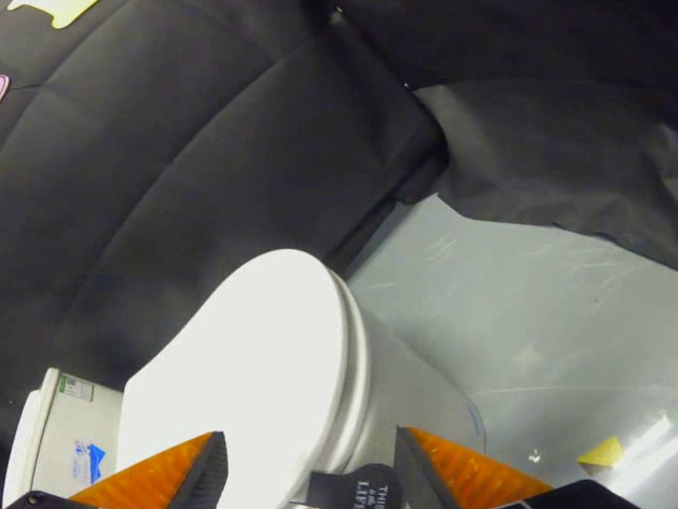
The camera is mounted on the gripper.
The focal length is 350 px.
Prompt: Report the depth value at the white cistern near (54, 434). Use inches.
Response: Seen from the camera, the white cistern near (54, 434) lies at a depth of 13.7 in.

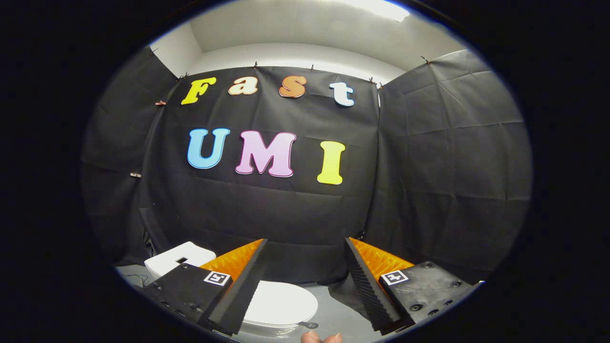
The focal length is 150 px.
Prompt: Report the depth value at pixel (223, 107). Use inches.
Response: Seen from the camera, pixel (223, 107) lies at a depth of 34.8 in.

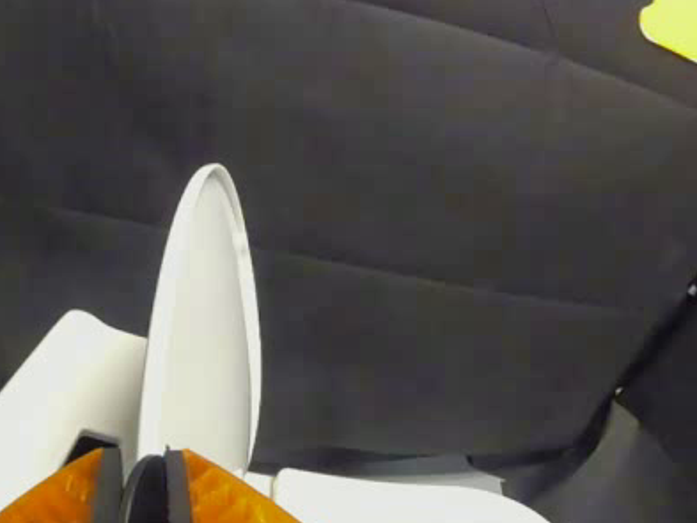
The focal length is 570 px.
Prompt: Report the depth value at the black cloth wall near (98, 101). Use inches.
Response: Seen from the camera, the black cloth wall near (98, 101) lies at a depth of 28.6 in.

